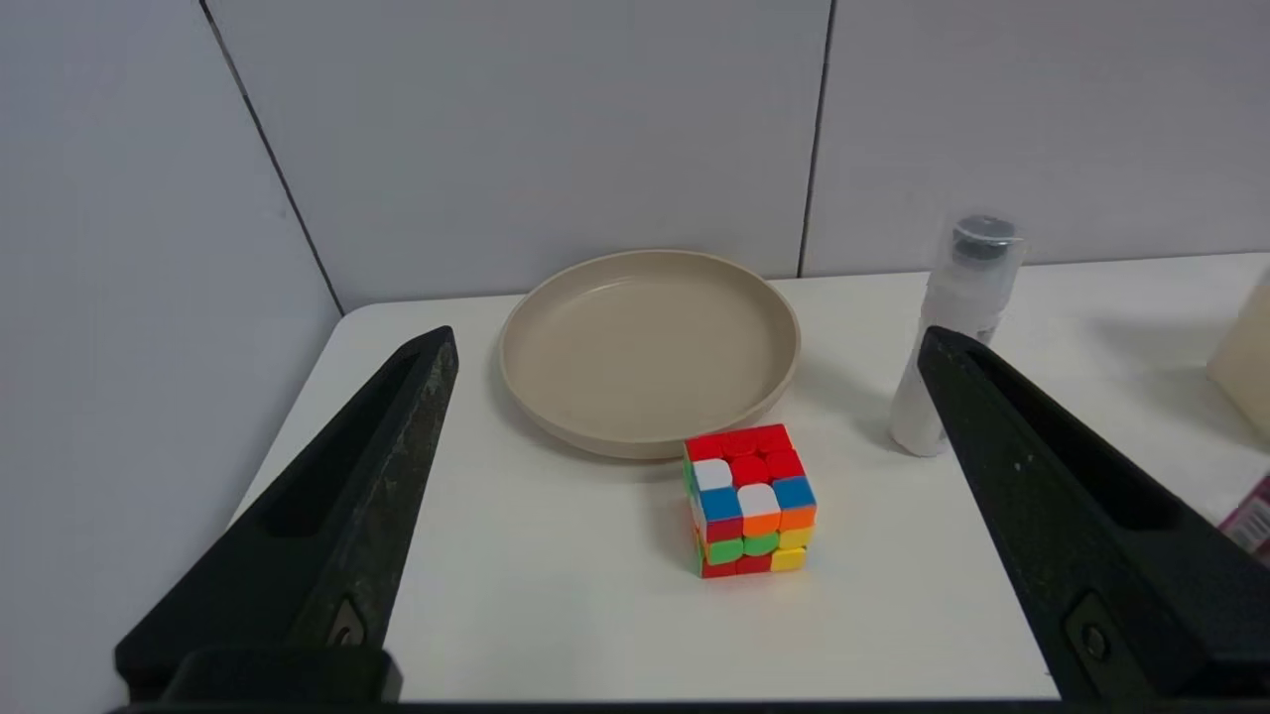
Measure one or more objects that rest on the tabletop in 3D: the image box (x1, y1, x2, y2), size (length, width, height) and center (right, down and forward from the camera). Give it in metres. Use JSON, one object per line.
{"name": "colorful rubik's cube", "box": [684, 424, 817, 578], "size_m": [0.059, 0.054, 0.058], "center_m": [0.058, 0.082, 0.344]}

